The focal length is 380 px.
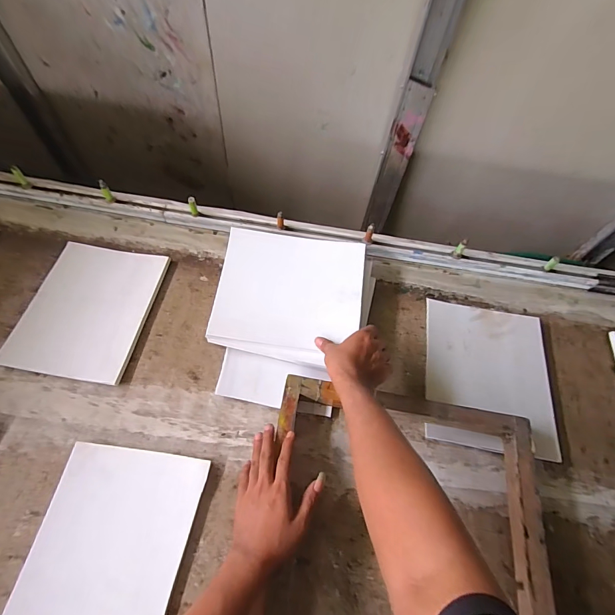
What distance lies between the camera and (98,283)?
712mm

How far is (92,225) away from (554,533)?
986 mm

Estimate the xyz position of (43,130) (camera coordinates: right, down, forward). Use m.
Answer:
(-0.803, -0.537, 1.097)

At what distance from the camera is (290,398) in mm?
613

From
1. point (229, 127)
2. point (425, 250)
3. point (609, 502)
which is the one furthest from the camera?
point (229, 127)

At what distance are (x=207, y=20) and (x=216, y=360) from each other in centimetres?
72.7

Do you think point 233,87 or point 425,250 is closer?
point 425,250

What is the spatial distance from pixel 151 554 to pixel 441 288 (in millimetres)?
673

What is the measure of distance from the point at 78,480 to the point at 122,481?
0.063 m

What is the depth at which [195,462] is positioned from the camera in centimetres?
57.7

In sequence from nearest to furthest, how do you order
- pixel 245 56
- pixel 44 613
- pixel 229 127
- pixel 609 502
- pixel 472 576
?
pixel 472 576, pixel 44 613, pixel 609 502, pixel 245 56, pixel 229 127

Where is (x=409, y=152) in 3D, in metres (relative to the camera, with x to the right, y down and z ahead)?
(0.260, -0.401, 0.969)

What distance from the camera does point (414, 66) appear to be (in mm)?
825

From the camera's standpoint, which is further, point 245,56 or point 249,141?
point 249,141

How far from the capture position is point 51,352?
646 millimetres

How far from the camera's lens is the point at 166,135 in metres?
1.065

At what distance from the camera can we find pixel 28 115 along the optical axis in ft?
3.447

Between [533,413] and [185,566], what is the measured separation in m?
0.597

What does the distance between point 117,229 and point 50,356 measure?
28.9cm

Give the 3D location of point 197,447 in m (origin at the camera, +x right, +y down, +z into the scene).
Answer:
(-0.179, 0.226, 0.606)

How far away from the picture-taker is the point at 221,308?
2.221 feet

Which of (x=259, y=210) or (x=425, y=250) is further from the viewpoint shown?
(x=259, y=210)

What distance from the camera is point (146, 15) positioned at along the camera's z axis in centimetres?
78.8
